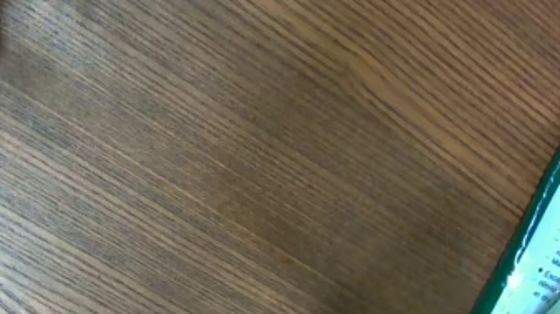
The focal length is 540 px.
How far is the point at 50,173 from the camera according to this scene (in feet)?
0.57

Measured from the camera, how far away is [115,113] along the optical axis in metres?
0.18

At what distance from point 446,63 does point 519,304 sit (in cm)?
8.5

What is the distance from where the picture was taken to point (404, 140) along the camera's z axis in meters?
0.19

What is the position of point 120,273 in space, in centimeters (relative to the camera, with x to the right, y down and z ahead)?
(-5.5, 4.0, 17.8)

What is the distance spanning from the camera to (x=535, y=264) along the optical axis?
0.606ft

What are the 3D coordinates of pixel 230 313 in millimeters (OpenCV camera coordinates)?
(-17, 54, 182)

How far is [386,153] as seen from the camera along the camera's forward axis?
18.8 centimetres

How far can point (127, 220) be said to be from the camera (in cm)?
17.8

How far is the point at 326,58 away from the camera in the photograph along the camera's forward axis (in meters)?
0.19

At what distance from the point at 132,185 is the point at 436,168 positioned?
0.340ft

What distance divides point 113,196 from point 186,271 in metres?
0.04

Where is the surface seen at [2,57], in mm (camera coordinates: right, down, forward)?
(-91, -33, 174)

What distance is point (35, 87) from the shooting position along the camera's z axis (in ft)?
0.57

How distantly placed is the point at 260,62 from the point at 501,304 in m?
0.12

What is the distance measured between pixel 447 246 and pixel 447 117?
4.4 centimetres

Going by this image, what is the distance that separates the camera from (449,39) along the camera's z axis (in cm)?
19.0

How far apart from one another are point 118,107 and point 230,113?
0.04 m
